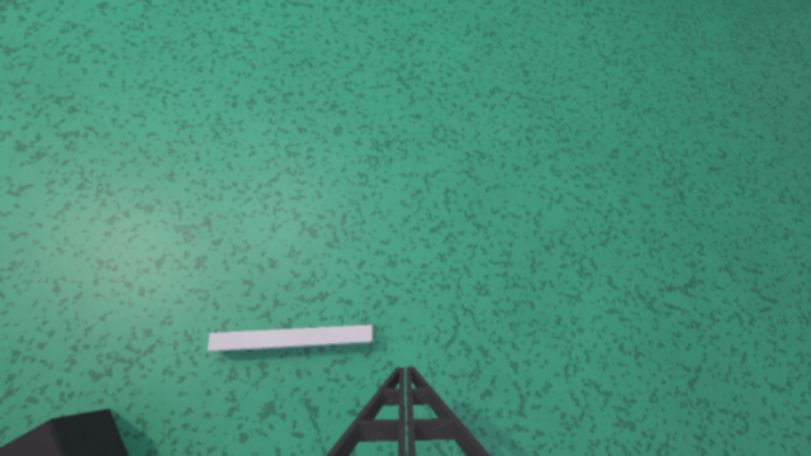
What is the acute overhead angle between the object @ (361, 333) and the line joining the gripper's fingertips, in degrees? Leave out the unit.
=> 3
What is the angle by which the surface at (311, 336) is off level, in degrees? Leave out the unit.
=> 0
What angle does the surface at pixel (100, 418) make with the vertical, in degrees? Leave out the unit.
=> 0
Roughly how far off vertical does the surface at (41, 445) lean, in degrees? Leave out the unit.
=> 90
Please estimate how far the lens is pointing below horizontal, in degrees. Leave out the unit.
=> 67
